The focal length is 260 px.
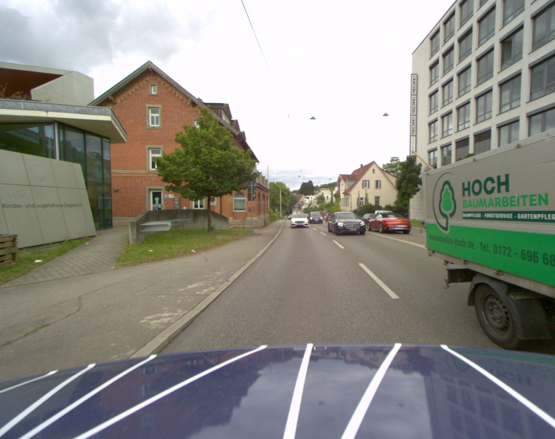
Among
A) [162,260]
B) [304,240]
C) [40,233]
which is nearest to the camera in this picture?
[162,260]

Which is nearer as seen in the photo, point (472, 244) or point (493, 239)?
point (493, 239)

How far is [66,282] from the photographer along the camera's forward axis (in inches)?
268

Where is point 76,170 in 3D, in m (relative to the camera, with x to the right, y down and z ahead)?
(-8.21, -2.05, 12.05)

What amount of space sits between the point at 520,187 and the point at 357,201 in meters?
54.2

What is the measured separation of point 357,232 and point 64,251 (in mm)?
14290

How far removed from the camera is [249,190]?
61.4 feet

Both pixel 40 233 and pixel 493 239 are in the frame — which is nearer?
pixel 493 239

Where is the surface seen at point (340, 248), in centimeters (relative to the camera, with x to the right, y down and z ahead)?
(277, 124, 1085)

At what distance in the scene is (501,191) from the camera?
236 cm

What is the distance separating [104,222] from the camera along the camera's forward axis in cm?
1704

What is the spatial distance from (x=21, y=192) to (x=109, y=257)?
11.6 ft

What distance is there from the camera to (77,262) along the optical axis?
8601 mm

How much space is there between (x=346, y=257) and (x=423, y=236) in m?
5.02

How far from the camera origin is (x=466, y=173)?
2.71 meters

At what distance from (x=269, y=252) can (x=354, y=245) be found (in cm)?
393

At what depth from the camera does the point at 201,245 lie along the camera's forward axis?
40.9 feet

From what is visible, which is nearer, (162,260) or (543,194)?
(543,194)

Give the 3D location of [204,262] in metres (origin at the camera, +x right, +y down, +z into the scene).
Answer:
(-2.26, 1.39, 8.84)

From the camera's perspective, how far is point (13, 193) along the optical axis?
9.34 m

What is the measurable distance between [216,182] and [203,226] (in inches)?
243

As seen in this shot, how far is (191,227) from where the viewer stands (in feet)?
63.0

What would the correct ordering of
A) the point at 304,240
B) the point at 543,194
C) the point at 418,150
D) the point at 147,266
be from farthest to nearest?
the point at 418,150 > the point at 304,240 > the point at 147,266 > the point at 543,194
